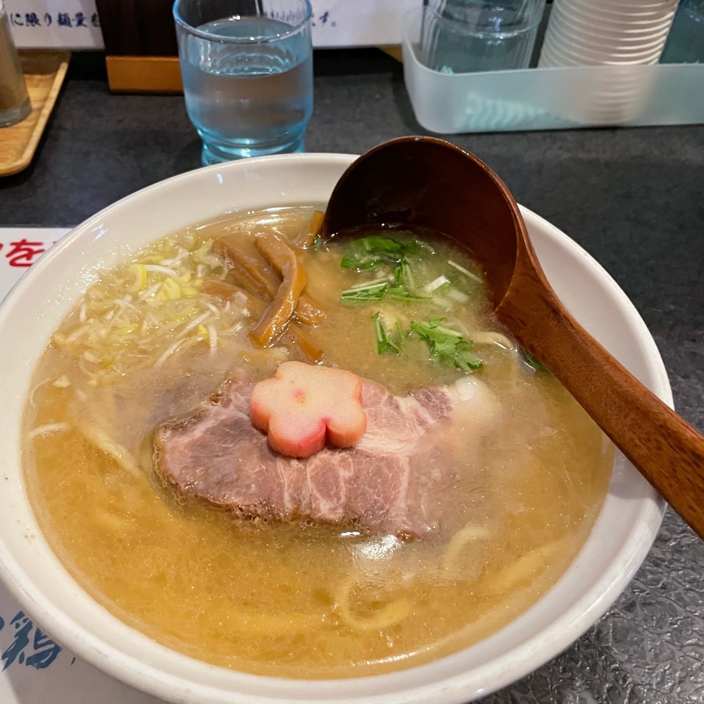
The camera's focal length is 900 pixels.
what depth is the green herb leaf near column 377, row 252 at
A. 76.2 centimeters B. 7.4 centimeters C. 16.0 centimeters D. 35.0 centimeters
D
Determine the distance from the green herb leaf near column 377, row 252 to the flower shaped narutomaki near column 309, row 408.
A. 18.4 centimeters B. 9.3 centimeters
B
Kindly provide the distance between the surface at column 14, row 200 and the surface at column 698, row 457.
A. 64.9 centimeters B. 31.5 centimeters C. 15.3 centimeters
B
Measure how far the surface at column 58, row 177 and the surface at column 449, row 301 are from each other.
A. 37.3 centimeters B. 20.6 centimeters
B
I need to know: is the flower shaped narutomaki nearer the camera than the surface at column 58, row 177 is?
A. Yes B. No
A
Going by depth from the camera, is the surface at column 698, row 457 the nearer one relative to the surface at column 449, row 301?
A. Yes B. No
A
